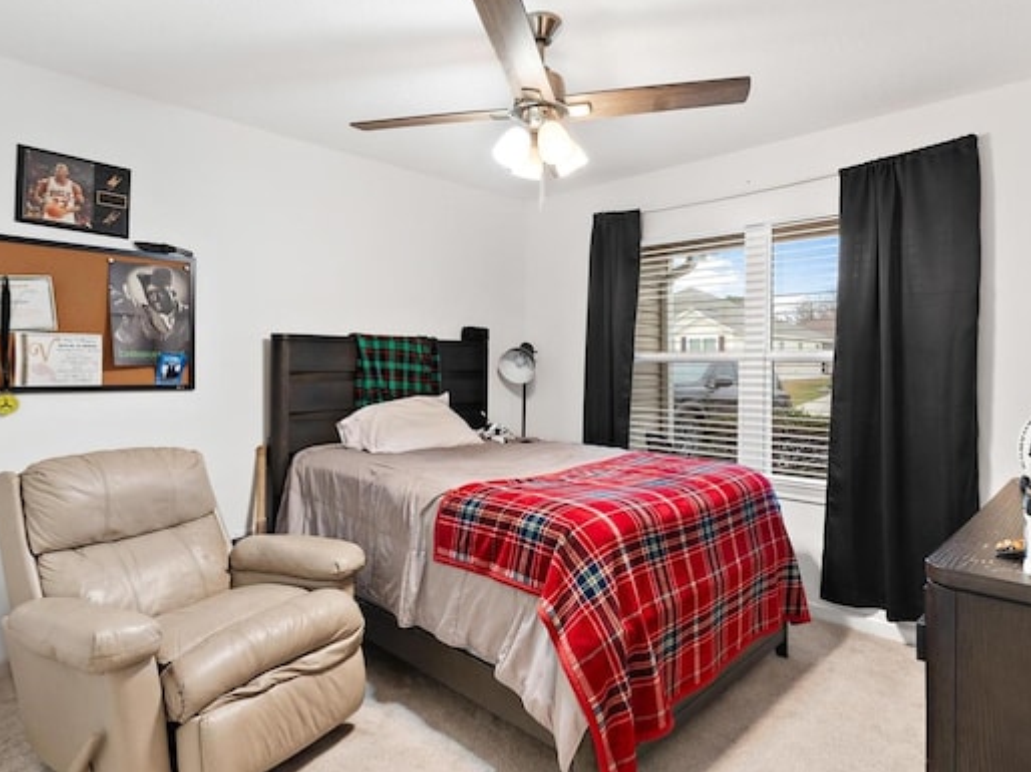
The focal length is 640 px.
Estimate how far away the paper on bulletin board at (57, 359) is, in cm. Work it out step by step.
Endpoints: (13, 359), (103, 360)
Real span ≈ 38.1 cm
Span in the image = √((103 - 13)² + (360 - 359)²) = 90 px
Depth = focal length · real span / span in the image = 640 · 38.1 / 90 = 270.9 cm
